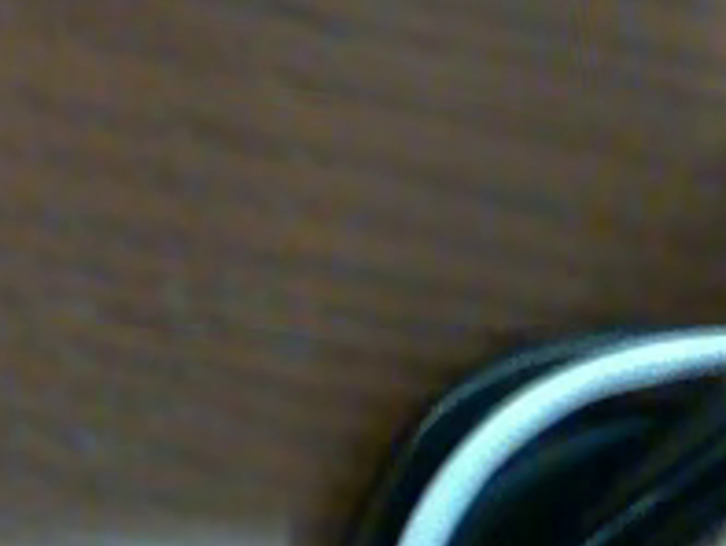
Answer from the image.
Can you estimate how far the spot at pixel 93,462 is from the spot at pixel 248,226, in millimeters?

22

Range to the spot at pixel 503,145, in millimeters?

95

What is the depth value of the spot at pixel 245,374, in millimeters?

94

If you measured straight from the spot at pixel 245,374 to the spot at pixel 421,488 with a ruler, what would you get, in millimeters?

16

